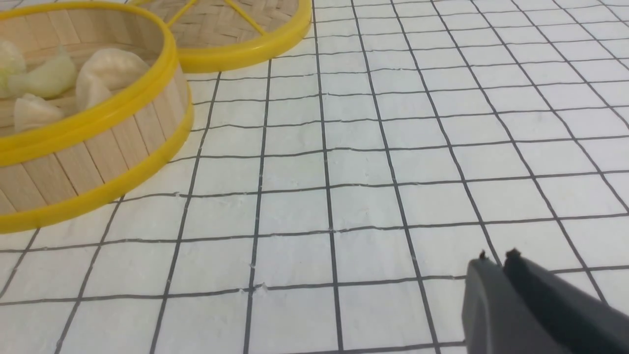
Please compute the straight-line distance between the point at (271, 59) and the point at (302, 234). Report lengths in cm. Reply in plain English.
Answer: Roughly 24 cm.
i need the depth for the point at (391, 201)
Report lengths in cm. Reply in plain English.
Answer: Maybe 30 cm.
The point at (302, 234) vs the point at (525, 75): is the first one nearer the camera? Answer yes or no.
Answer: Yes
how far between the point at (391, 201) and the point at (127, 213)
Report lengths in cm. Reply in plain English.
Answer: About 18 cm, straight-line.
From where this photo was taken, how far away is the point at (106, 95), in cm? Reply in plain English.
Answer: About 35 cm from the camera.
